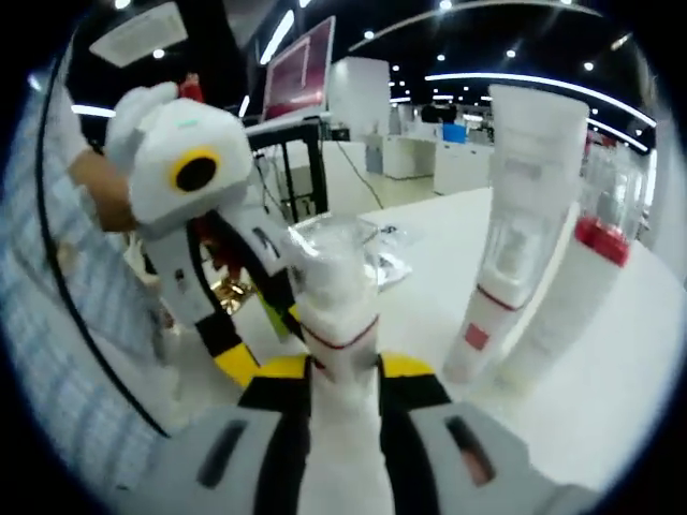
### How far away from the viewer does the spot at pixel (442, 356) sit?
0.156 metres

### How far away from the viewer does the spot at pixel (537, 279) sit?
0.076 metres

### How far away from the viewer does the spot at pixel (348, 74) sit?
2.953 metres

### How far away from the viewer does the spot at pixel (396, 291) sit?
0.227 metres

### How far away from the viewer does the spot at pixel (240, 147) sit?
0.092 metres

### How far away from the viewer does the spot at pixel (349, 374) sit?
0.097 metres

